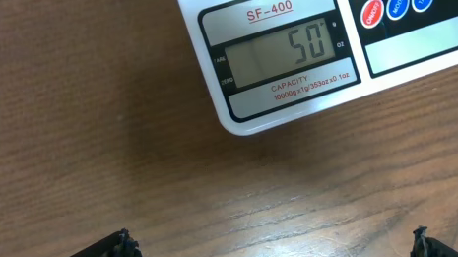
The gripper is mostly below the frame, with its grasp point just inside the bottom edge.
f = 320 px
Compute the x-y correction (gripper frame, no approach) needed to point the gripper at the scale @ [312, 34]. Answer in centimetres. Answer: Right by 2 cm, then up by 5 cm.
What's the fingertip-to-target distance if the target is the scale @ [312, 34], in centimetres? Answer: 11 cm.
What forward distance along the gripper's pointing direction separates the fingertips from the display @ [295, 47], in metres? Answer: 0.09 m.
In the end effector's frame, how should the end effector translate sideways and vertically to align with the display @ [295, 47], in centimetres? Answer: Right by 1 cm, then up by 5 cm.
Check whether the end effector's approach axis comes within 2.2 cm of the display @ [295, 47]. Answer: No.
